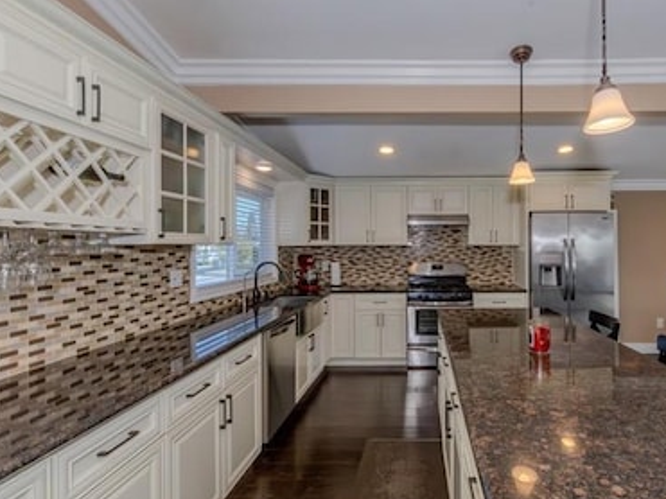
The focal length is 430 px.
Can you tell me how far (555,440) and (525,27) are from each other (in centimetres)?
201

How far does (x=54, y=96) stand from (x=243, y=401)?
1.77 metres

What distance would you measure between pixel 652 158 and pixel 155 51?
15.1ft

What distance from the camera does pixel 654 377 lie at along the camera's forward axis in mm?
1391

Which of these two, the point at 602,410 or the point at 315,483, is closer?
the point at 602,410

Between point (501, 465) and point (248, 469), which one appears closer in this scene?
point (501, 465)

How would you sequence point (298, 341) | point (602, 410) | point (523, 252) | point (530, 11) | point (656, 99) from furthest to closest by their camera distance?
1. point (523, 252)
2. point (298, 341)
3. point (656, 99)
4. point (530, 11)
5. point (602, 410)

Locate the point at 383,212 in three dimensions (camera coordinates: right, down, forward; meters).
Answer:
(0.64, -0.44, 4.98)

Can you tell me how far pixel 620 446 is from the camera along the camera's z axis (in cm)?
95

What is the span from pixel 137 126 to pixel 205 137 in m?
0.65

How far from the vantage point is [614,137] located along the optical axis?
3.64 metres

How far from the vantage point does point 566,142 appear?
3.75 meters

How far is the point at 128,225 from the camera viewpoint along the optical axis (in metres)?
1.99

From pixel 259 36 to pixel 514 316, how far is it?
7.41 ft

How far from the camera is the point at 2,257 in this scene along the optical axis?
5.57ft

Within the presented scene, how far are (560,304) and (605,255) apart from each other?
2.32ft

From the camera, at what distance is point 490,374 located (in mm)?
1515

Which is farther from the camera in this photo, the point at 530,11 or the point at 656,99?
the point at 656,99

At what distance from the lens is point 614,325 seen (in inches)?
91.8

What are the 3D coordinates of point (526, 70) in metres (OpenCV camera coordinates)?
(1.22, -1.11, 2.49)

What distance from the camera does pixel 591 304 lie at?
4254 mm

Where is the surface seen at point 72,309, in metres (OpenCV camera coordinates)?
(-1.13, 0.26, 2.12)

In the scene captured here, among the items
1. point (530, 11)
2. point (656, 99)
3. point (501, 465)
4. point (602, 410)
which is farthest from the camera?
point (656, 99)
